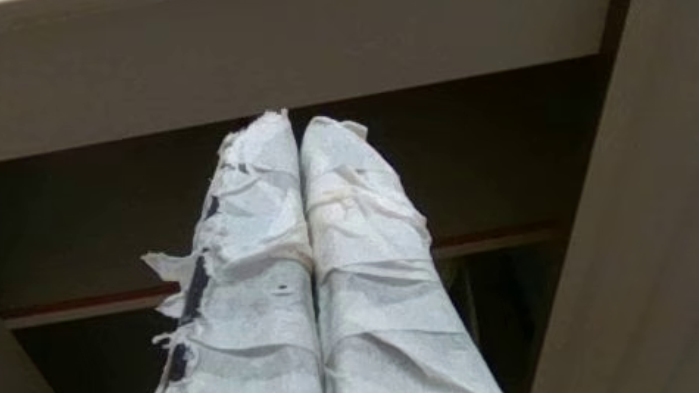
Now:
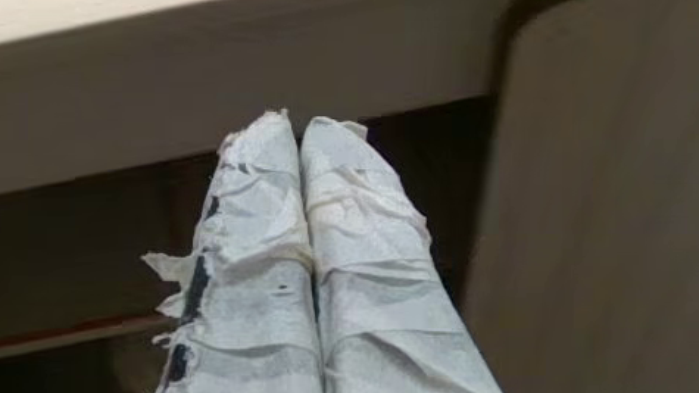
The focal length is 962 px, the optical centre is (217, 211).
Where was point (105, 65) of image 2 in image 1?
[192, 11]
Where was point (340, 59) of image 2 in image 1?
[441, 11]
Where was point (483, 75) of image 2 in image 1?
[598, 32]
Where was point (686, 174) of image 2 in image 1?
out of view
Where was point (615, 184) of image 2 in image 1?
out of view
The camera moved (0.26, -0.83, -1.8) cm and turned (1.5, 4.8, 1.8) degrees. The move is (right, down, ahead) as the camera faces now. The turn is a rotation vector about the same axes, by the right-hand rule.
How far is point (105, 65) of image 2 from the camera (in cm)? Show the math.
In image 1: (192, 11)
Lens distortion: small
Corrected for the turn = (192, 11) rotated by (-1.5, -4.8, -1.8) degrees = (105, 38)
Shift in y = 38 - 65 = -27 px
Pixels from centre = 38 - 211 = -173 px
Depth = (focal length * move down - pixels from centre * move ahead) / shift = (962 * (-0.83) - (-173) * (-1.8)) / (-27) = (-798.46 - 311.4) / (-27) = -1109.86 / (-27) = 41.1 cm
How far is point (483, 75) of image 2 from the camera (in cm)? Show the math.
In image 1: (598, 32)
Lens distortion: small
Corrected for the turn = (598, 32) rotated by (-1.5, -4.8, -1.8) degrees = (501, 52)
Shift in y = 52 - 75 = -23 px
Pixels from centre = 52 - 211 = -159 px
Depth = (focal length * move down - pixels from centre * move ahead) / shift = (962 * (-0.83) - (-159) * (-1.8)) / (-23) = (-798.46 - 286.2) / (-23) = -1084.66 / (-23) = 47.2 cm
